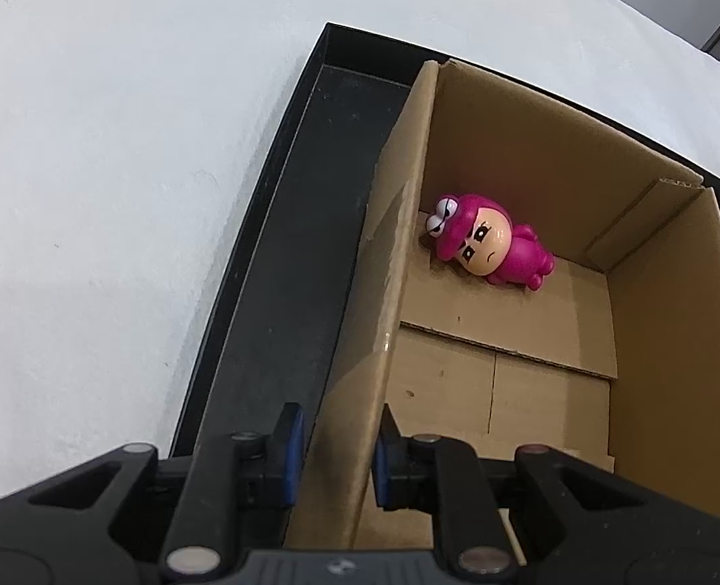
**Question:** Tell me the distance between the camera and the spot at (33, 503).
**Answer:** 0.065 m.

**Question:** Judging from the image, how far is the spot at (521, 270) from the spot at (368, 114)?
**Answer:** 0.121 m.

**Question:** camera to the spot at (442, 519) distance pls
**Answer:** 0.071 m.

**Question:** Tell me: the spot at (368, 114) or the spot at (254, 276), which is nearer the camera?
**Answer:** The spot at (254, 276).

